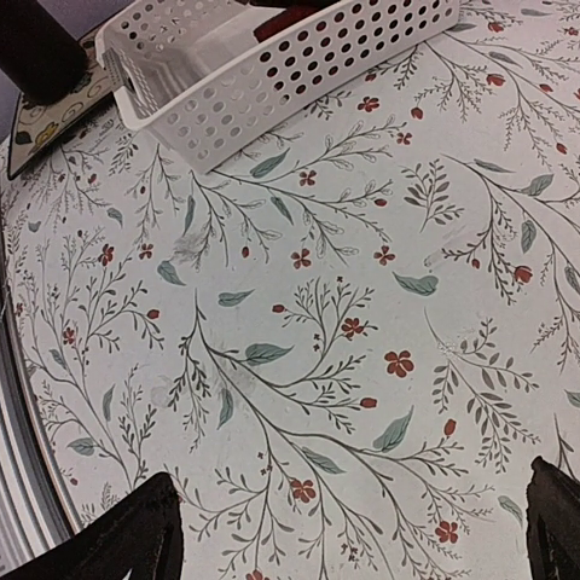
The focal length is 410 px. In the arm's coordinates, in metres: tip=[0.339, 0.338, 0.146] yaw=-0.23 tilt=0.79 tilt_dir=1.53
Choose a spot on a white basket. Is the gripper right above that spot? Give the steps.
White basket: pixel (214, 90)
Spot straight below the gripper: (398, 454)
Gap right in the image ≈ -0.099 m
Gap up in the image ≈ 0.220 m
Image right, in the arm's axes = (cos(yaw), sin(yaw)) = (cos(-0.23), sin(-0.23)) = (0.974, -0.228)
Image up, in the arm's axes = (-sin(yaw), cos(yaw)) = (0.228, 0.974)
Move = gap right × image right + gap up × image up = -0.099 × (0.974, -0.228) + 0.220 × (0.228, 0.974) = (-0.046, 0.237) m
New position = tip + move = (0.339, 0.338) + (-0.046, 0.237) = (0.293, 0.575) m
Distance to move = √((-0.046)² + 0.237²) = 0.241 m
Lined up (within 0.02 m)? 0.241 ≥ 0.02, so no
